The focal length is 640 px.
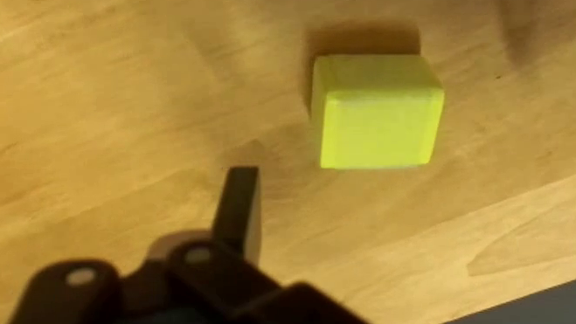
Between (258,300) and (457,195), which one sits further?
(457,195)

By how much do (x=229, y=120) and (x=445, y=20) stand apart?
0.249ft

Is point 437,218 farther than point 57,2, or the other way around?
point 437,218

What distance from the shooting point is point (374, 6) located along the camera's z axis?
18.6 centimetres

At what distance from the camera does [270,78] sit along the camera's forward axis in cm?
20.1

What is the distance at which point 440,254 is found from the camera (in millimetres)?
268

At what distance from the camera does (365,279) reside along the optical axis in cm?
27.7

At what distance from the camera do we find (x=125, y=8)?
0.598ft

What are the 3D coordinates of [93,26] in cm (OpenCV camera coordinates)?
(-5.5, -3.9, 18.6)

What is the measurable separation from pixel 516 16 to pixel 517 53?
1.4cm

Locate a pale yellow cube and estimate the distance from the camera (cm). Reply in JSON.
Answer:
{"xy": [381, 125], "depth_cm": 17.9}

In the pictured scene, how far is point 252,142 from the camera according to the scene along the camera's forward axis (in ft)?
0.720

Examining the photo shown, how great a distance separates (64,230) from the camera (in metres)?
0.244

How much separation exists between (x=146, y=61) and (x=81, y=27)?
0.020m

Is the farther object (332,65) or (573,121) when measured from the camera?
(573,121)

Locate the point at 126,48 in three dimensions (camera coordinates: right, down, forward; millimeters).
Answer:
(-47, -34, 191)

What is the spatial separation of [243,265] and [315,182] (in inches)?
4.86

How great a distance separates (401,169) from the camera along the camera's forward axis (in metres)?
0.233
